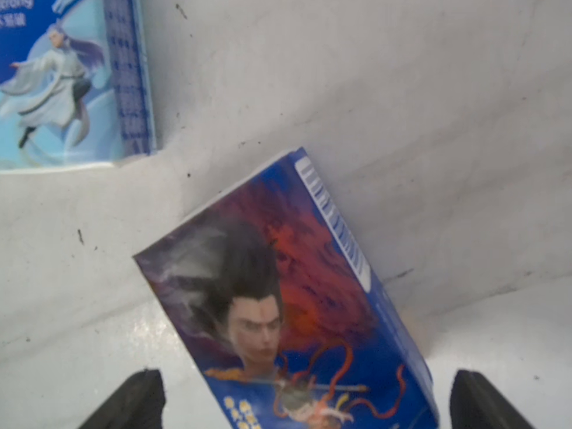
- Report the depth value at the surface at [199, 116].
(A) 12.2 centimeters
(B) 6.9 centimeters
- A
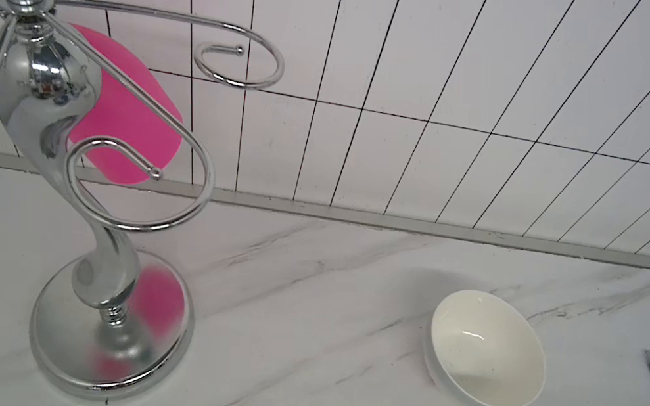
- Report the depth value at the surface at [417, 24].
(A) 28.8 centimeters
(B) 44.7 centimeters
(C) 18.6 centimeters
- B
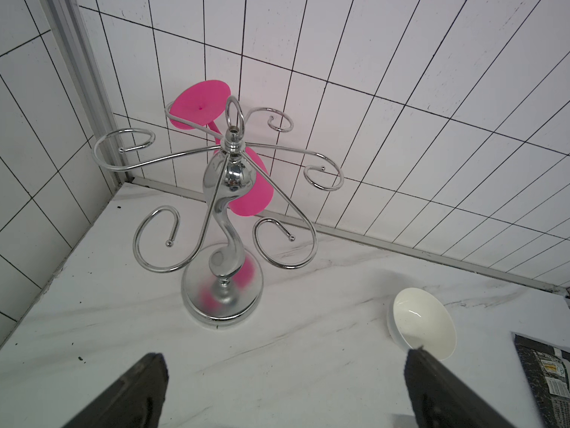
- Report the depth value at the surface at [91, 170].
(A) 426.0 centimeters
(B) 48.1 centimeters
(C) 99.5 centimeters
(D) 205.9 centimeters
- B
